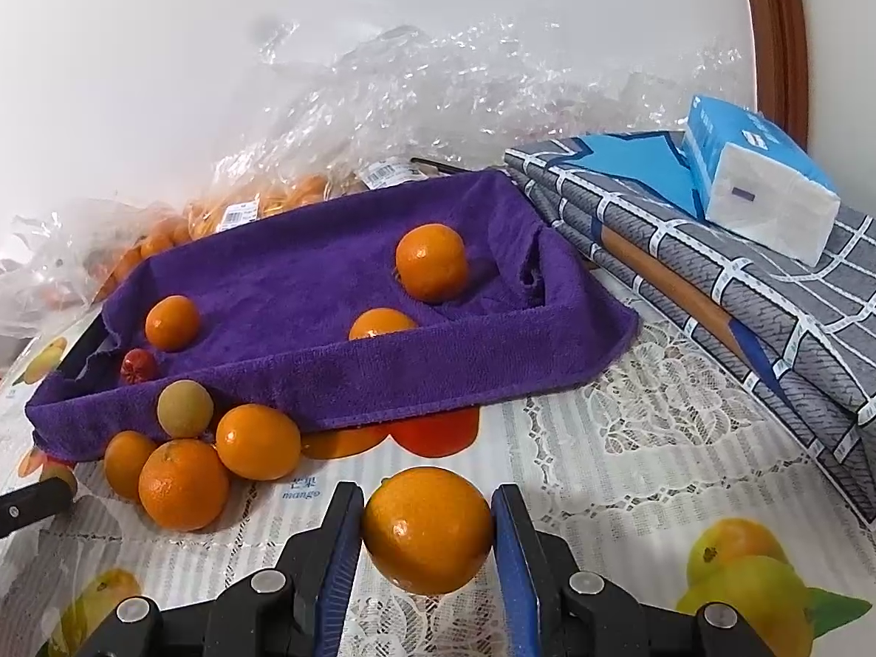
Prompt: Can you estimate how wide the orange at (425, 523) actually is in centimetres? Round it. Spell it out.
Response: Three centimetres.

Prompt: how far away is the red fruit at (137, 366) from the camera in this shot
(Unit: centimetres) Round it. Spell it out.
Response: Twenty-five centimetres.

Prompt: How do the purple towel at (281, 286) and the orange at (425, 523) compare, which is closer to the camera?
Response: The orange.

